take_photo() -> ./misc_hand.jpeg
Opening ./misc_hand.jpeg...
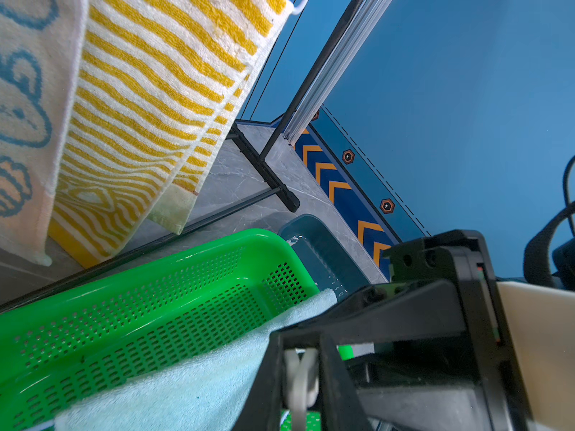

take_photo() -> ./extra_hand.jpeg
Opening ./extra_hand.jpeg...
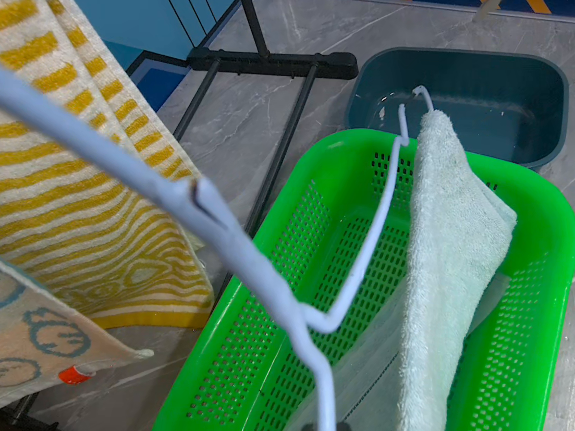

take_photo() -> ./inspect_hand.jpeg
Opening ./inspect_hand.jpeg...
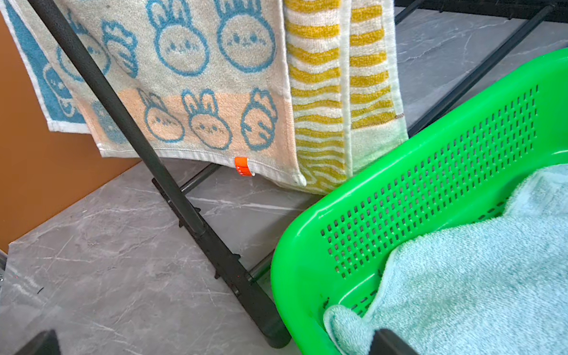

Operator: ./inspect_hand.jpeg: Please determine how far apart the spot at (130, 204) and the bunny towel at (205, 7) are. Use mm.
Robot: 374 mm
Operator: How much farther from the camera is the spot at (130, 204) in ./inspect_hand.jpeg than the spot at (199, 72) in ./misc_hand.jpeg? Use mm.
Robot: 324 mm
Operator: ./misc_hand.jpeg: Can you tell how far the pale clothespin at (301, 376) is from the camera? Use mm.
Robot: 72 mm
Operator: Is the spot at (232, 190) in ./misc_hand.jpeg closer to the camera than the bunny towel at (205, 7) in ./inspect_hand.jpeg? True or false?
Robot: false
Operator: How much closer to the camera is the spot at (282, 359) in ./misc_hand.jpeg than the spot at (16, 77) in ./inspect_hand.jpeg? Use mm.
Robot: 324 mm
